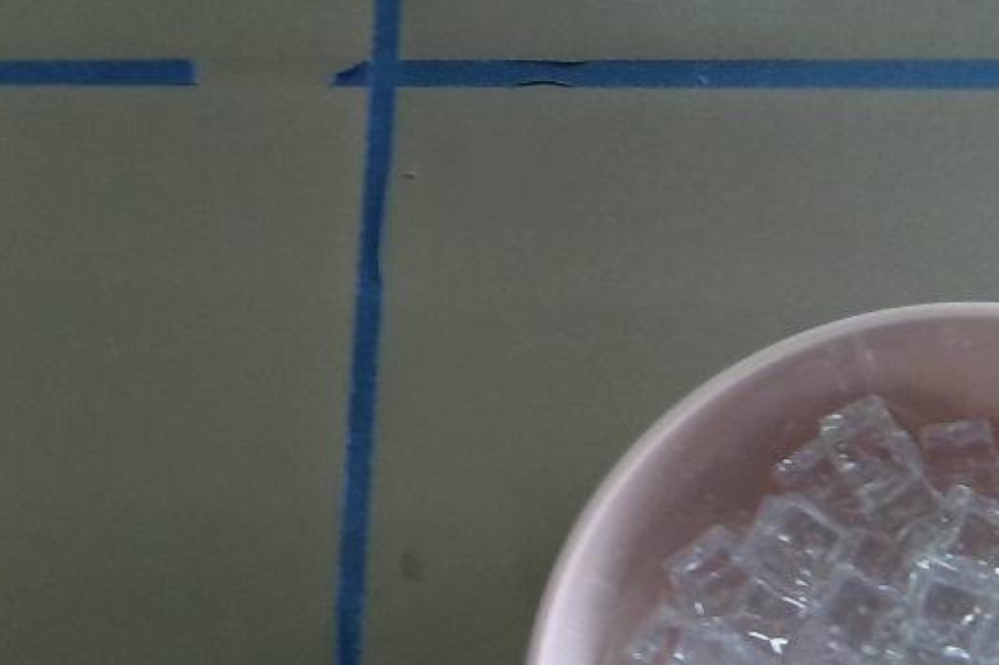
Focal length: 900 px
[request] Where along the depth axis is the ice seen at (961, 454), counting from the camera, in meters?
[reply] 0.255 m
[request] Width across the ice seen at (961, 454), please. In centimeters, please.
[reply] 1.9 cm
